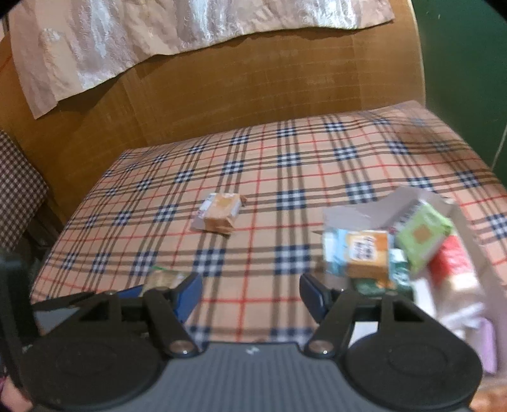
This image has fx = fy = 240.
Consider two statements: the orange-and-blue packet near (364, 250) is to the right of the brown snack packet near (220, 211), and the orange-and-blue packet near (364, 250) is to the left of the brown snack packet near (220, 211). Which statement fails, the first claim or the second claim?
The second claim.

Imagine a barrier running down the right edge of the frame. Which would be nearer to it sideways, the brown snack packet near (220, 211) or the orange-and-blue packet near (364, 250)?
The orange-and-blue packet.

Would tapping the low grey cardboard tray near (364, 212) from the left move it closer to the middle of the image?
No.

